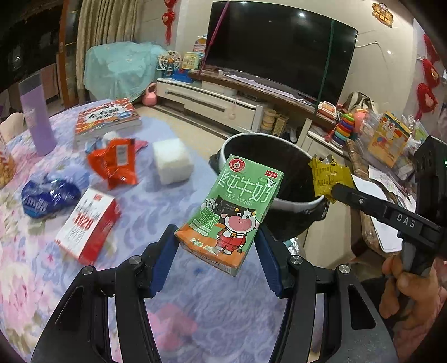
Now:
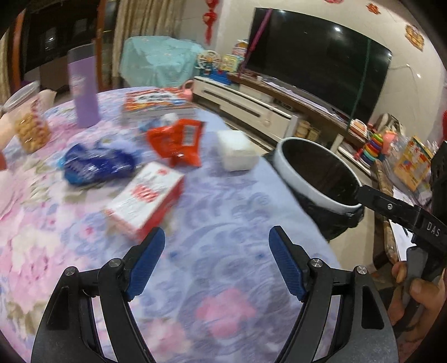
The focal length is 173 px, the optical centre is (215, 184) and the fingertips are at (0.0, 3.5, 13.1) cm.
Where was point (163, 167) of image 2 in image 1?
[98, 193]
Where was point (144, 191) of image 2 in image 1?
[83, 219]
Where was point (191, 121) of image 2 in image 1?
[121, 140]
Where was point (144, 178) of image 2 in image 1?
[83, 205]
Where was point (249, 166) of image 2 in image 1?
[185, 176]
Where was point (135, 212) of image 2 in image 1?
[77, 240]
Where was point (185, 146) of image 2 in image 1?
[120, 166]
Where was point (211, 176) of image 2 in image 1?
[148, 192]
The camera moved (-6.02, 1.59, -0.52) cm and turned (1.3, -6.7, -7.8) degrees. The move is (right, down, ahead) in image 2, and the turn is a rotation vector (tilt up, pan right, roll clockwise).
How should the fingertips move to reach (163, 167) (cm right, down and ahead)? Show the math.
In image 1: (98, 193)
Lens distortion: too large to triangulate
Depth by eye ≈ 19.4 cm
Right of the camera ≈ -6.0 cm
Down from the camera ≈ -1.9 cm
Offset = (right, down, depth) − fingertips = (-6.0, -1.9, 19.4) − (0.0, 3.5, 13.1) = (-6.0, -5.4, 6.3) cm
Between the fingers? no
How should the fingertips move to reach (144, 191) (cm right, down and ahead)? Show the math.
In image 1: (83, 219)
Lens distortion: too large to triangulate
Depth by eye ≈ 16.9 cm
Right of the camera ≈ -7.3 cm
Down from the camera ≈ 0.8 cm
Offset = (right, down, depth) − fingertips = (-7.3, 0.8, 16.9) − (0.0, 3.5, 13.1) = (-7.3, -2.7, 3.8) cm
Between the fingers? no
